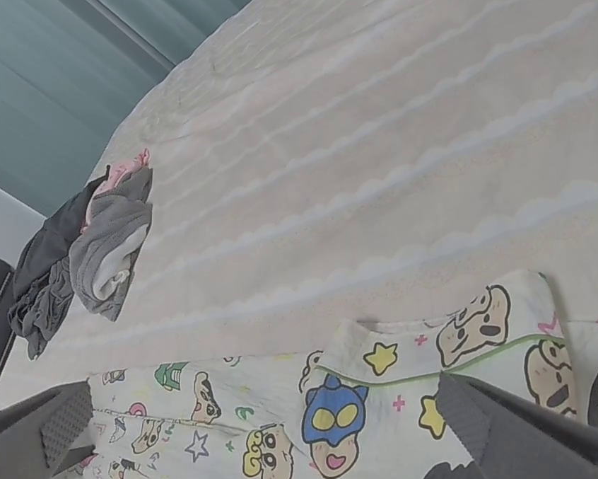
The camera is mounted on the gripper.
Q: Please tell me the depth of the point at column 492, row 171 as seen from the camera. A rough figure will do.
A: 0.24 m
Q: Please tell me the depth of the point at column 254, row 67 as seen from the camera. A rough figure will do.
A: 0.65 m
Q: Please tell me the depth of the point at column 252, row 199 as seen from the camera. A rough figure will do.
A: 0.41 m
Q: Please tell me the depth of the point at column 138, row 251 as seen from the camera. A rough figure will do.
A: 0.57 m
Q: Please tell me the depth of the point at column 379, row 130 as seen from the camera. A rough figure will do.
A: 0.34 m
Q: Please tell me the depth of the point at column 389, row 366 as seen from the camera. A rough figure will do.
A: 0.21 m
